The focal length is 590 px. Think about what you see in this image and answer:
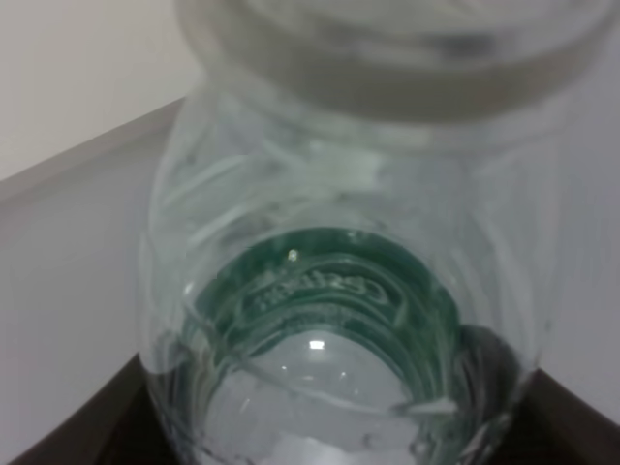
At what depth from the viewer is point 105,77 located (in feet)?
0.951

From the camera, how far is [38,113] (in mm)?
286

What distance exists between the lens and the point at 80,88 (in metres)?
0.288
